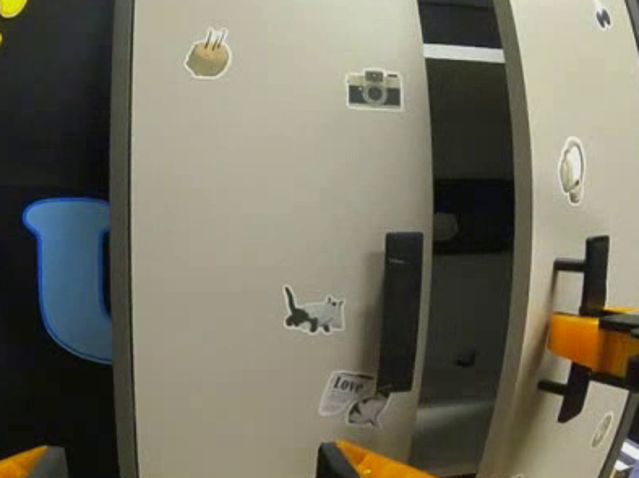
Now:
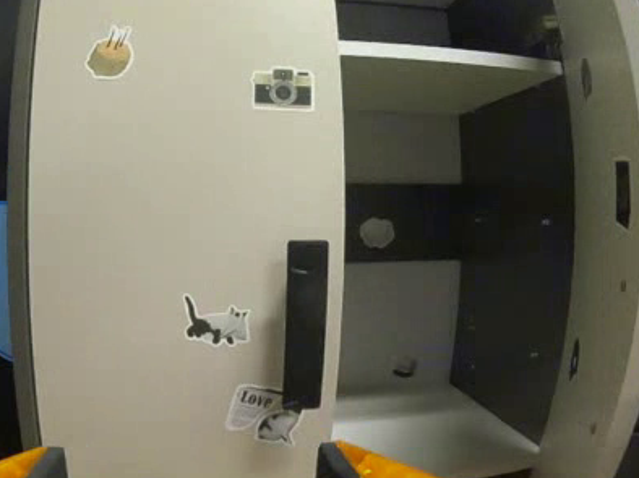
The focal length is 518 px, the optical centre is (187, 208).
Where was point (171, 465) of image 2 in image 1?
[262, 453]
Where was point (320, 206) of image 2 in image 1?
[410, 201]
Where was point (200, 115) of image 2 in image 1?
[296, 115]
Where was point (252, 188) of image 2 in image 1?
[346, 184]
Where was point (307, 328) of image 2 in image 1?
[402, 315]
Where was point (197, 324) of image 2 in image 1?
[295, 314]
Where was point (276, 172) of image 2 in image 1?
[369, 169]
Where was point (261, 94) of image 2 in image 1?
[355, 95]
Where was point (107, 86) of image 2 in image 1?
[207, 86]
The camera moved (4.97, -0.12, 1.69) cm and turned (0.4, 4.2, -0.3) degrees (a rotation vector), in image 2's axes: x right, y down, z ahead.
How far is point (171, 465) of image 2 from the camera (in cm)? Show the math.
Same point in image 1: (262, 453)
Lens distortion: too large to triangulate
Estimated depth ≈ 40.0 cm
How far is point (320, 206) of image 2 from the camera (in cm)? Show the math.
Same point in image 1: (410, 201)
Lens distortion: too large to triangulate
Estimated depth ≈ 39.1 cm
